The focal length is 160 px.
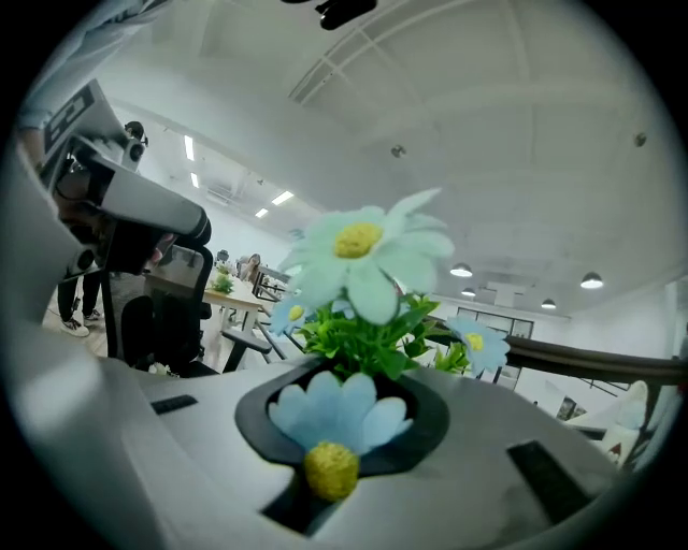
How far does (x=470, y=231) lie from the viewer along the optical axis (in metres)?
3.612

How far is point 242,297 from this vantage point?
1.079 metres

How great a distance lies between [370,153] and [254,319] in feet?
10.477

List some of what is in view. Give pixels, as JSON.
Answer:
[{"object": "black swivel chair", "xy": [162, 322]}]

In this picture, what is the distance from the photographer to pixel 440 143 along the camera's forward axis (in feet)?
6.405

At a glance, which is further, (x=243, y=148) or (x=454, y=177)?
(x=454, y=177)

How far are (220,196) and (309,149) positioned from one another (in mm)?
5591

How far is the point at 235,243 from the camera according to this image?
19.697 ft

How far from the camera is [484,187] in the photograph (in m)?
2.308

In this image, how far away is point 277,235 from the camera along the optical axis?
23.131 feet

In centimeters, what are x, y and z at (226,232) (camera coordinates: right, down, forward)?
(-492.2, -164.2, 573.3)

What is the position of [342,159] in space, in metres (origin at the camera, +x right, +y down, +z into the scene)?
(-0.058, -1.911, 2.431)

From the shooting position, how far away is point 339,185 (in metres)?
2.549

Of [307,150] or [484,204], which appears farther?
[484,204]

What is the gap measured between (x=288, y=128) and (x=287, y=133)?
0.092 metres

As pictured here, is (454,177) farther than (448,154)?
Yes

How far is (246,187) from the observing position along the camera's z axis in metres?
4.861

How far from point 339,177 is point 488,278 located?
5961mm
